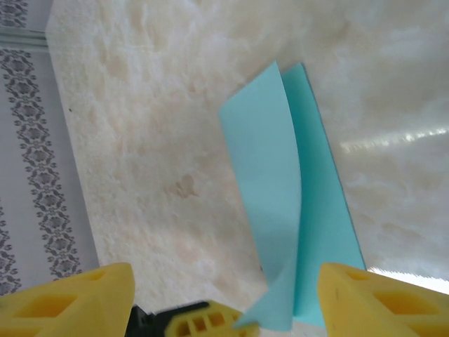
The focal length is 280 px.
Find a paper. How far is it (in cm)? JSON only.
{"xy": [273, 130], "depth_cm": 20.9}
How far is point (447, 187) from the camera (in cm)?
13.5
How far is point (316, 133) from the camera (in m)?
0.18
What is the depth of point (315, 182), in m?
0.19
